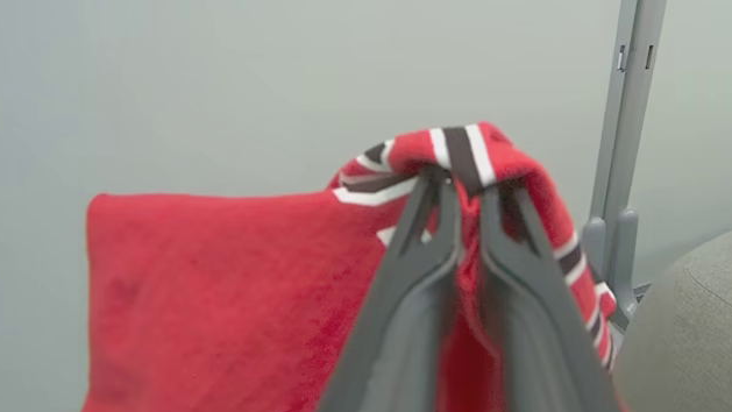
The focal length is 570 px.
### Between pixel 553,109 and pixel 601,179, how far is it?
(A) 43 cm (B) 26 cm (C) 10 cm (D) 16 cm
D

### Between pixel 604,14 and pixel 298,92, how far is it?
(A) 23 cm (B) 41 cm (C) 8 cm (D) 13 cm
B

### Between pixel 580,173 and pixel 41,42, how far is it?
(A) 41 cm (B) 65 cm
B

### More than 40 cm between the camera and pixel 553,109?
(A) No (B) Yes
B

